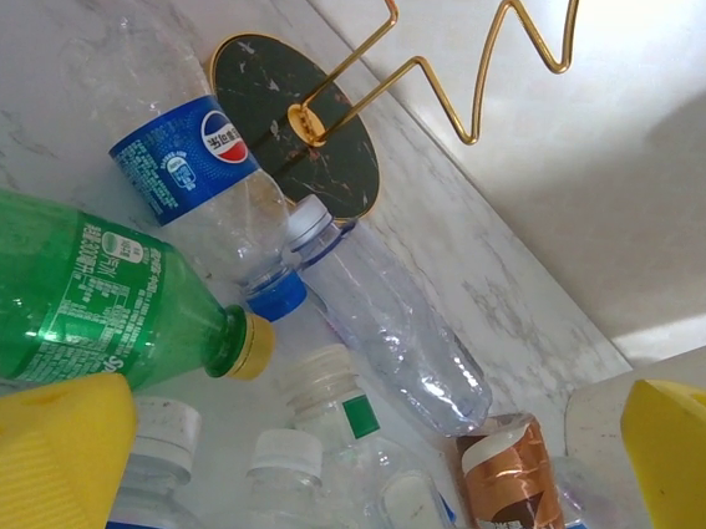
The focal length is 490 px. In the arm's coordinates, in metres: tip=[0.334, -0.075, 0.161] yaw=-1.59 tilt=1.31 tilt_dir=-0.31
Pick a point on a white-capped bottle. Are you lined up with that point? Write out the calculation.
White-capped bottle: at (148, 520)
Where the gripper would land, going straight down: (131, 482)
Error right in the picture: about 0.003 m
Error up in the picture: about -0.012 m
Picture right, in the arm's axes = (cos(yaw), sin(yaw)) = (cos(-1.59), sin(-1.59)) = (-0.019, -1.000)
Picture up, in the arm's axes = (-sin(yaw), cos(yaw)) = (1.000, -0.019)
Move = error right * picture right + error up * picture up = 0.003 * (-0.019, -1.000) + (-0.012) * (1.000, -0.019) = (-0.012, -0.003) m
Target = tip + move = (0.334, -0.075) + (-0.012, -0.003) = (0.322, -0.078) m
Length of the move = sqrt((-0.012)^2 + (-0.003)^2) = 0.012 m
Lined up (within 0.02 m)? 0.012 < 0.02, so yes
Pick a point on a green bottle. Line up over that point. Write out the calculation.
Green bottle: at (82, 295)
Where the gripper would land, going straight down: (131, 482)
Error right in the picture: about -0.038 m
Error up in the picture: about 0.045 m
Picture right, in the arm's axes = (cos(yaw), sin(yaw)) = (cos(-1.59), sin(-1.59)) = (-0.019, -1.000)
Picture up, in the arm's axes = (-sin(yaw), cos(yaw)) = (1.000, -0.019)
Move = error right * picture right + error up * picture up = -0.038 * (-0.019, -1.000) + 0.045 * (1.000, -0.019) = (0.046, 0.037) m
Target = tip + move = (0.334, -0.075) + (0.046, 0.037) = (0.380, -0.038) m
Length of the move = sqrt(0.046^2 + 0.037^2) = 0.059 m
Lined up already (within 0.02 m)? 0.059 >= 0.02, so no
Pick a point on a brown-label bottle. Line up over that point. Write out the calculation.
Brown-label bottle: at (508, 477)
Where the gripper would land, going straight down: (131, 482)
Error right in the picture: about 0.226 m
Error up in the picture: about 0.041 m
Picture right, in the arm's axes = (cos(yaw), sin(yaw)) = (cos(-1.59), sin(-1.59)) = (-0.019, -1.000)
Picture up, in the arm's axes = (-sin(yaw), cos(yaw)) = (1.000, -0.019)
Move = error right * picture right + error up * picture up = 0.226 * (-0.019, -1.000) + 0.041 * (1.000, -0.019) = (0.037, -0.227) m
Target = tip + move = (0.334, -0.075) + (0.037, -0.227) = (0.371, -0.302) m
Length of the move = sqrt(0.037^2 + (-0.227)^2) = 0.230 m
Lined up already (within 0.02 m)? 0.230 >= 0.02, so no
